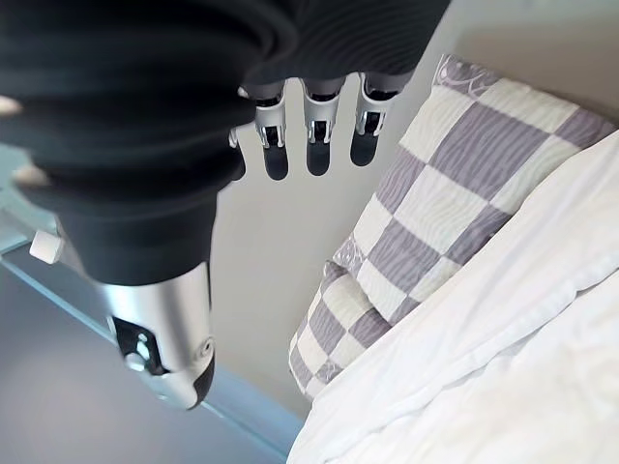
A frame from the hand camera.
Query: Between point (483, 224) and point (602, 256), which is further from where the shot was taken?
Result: point (483, 224)
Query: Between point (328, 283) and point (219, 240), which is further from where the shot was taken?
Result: point (219, 240)
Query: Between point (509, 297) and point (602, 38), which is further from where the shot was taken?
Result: point (602, 38)
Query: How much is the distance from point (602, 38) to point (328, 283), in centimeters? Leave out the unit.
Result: 83.5
